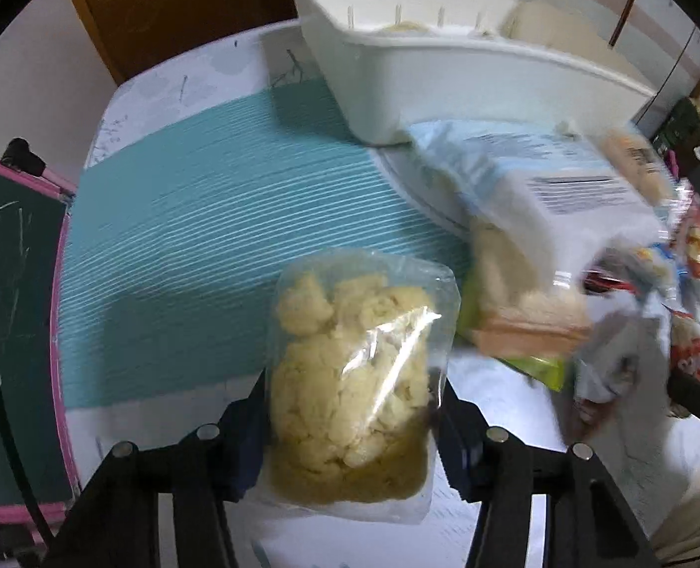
Do you think pixel (87, 257) or pixel (137, 429) is closer to the camera? Answer: Pixel (137, 429)
Do you think pixel (247, 112) or pixel (101, 336) is closer to the camera? Answer: Pixel (101, 336)
Do you think pixel (406, 75) or pixel (571, 123) is closer to the camera? Answer: Pixel (406, 75)
Less than 120 mm from the camera: is that where pixel (497, 481) is? Answer yes or no. Answer: Yes
Length of the straight line joining pixel (247, 112) and pixel (87, 257) (millimeters)? Answer: 172 mm
